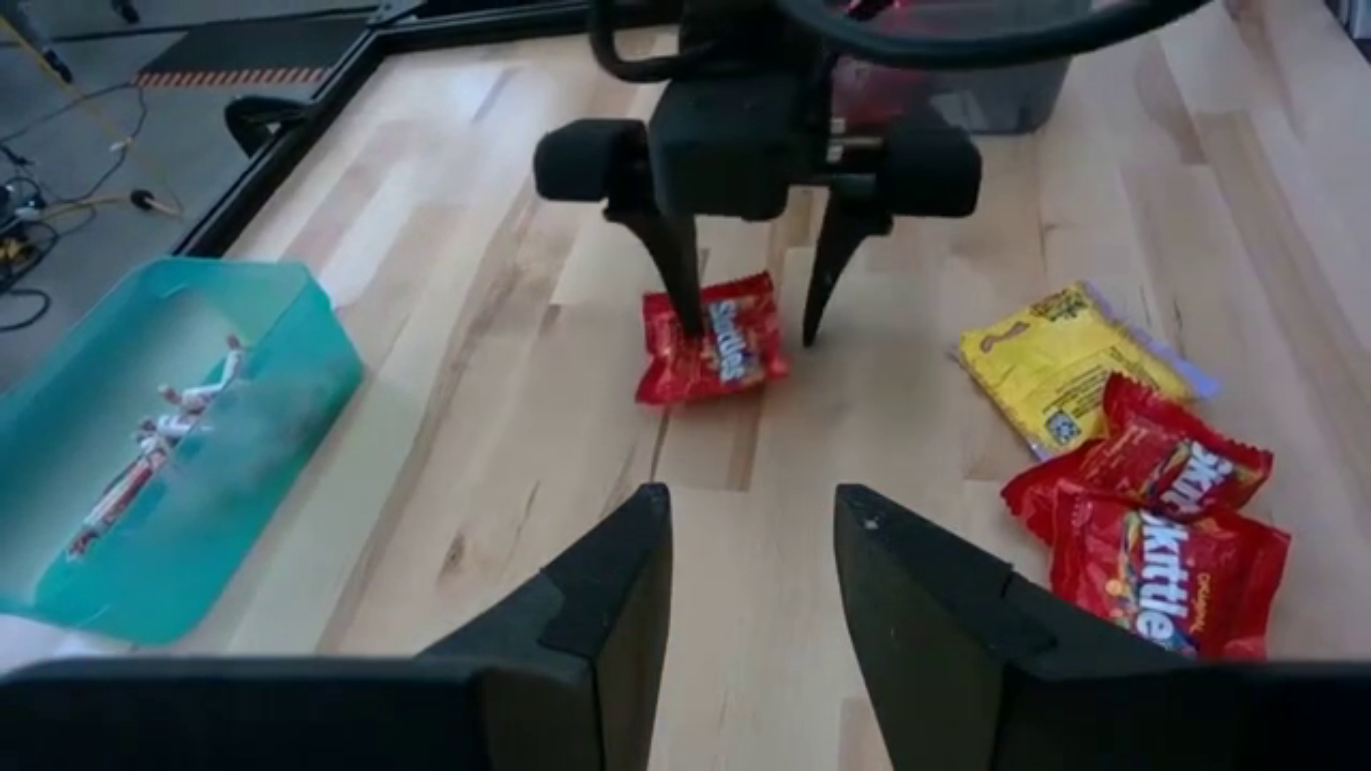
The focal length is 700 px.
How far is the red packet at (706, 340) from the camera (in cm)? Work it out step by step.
Physical span: about 6.3 cm
Edges: (648, 351), (778, 327)
Span in the image = sqrt((778 - 648)^2 + (351 - 327)^2) = 132 px
Depth = focal length * physical span / span in the image = 700 * 6.3 / 132 = 33.4 cm
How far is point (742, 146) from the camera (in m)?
0.23
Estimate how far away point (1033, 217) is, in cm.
36.8
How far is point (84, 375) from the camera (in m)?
0.36
